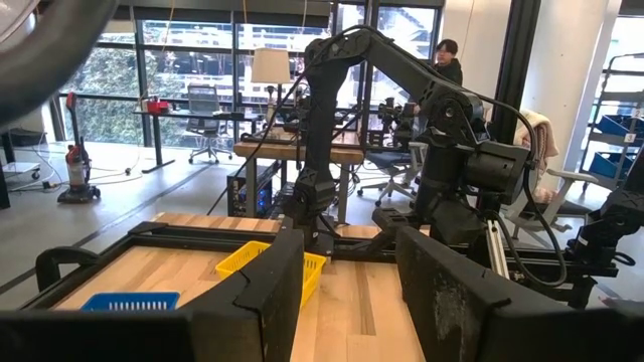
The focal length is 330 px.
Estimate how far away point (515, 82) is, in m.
0.567
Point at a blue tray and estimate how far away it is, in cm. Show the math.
Position in the image: (124, 302)
Endpoints: (87, 302), (176, 302)
Span in the image = 176 - 87 = 89 px
Physical span ≈ 11.6 cm
Distance from the camera = focal length × physical span / span in the image = 330 × 11.6 / 89 = 43.0 cm
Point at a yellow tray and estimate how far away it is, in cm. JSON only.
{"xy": [314, 261], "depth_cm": 56.7}
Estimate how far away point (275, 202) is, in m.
2.752
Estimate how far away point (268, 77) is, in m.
1.959
